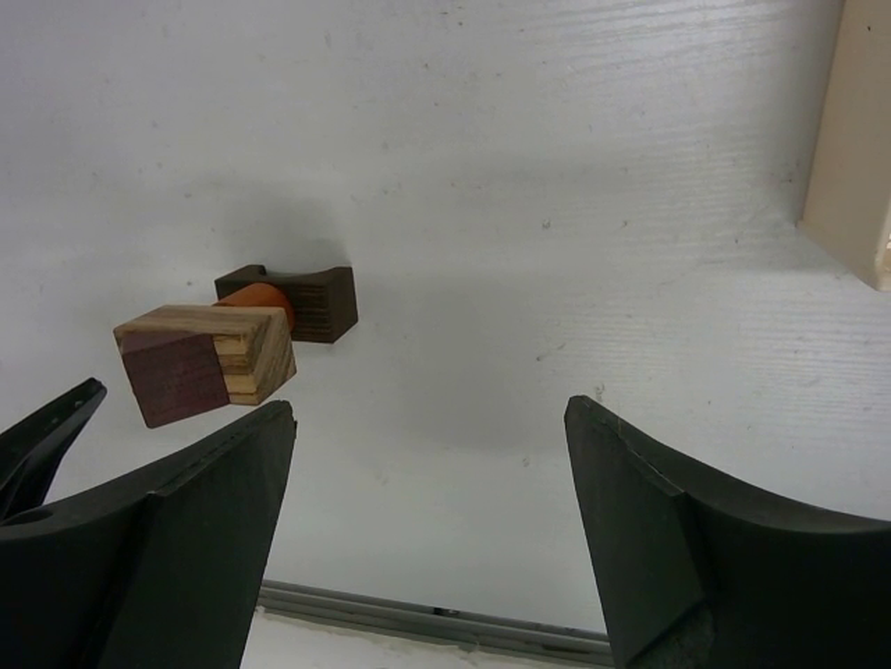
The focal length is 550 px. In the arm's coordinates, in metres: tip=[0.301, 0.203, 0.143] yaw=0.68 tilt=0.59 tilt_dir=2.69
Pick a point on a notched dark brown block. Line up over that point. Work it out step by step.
Notched dark brown block: pixel (323, 296)
Where the gripper would land: (506, 297)
Error right in the image ≈ -0.078 m
Error up in the image ≈ 0.004 m
Image right, in the arm's axes = (cos(yaw), sin(yaw)) = (cos(0.68), sin(0.68)) = (0.778, 0.629)
Image up, in the arm's axes = (-sin(yaw), cos(yaw)) = (-0.629, 0.778)
Move = error right × image right + error up × image up = -0.078 × (0.778, 0.629) + 0.004 × (-0.629, 0.778) = (-0.063, -0.046) m
Target = tip + move = (0.301, 0.203) + (-0.063, -0.046) = (0.238, 0.157) m
Length of the move = √((-0.063)² + (-0.046)²) = 0.078 m
Lined up to begin with (within 0.02 m)? 0.078 ≥ 0.02, so no
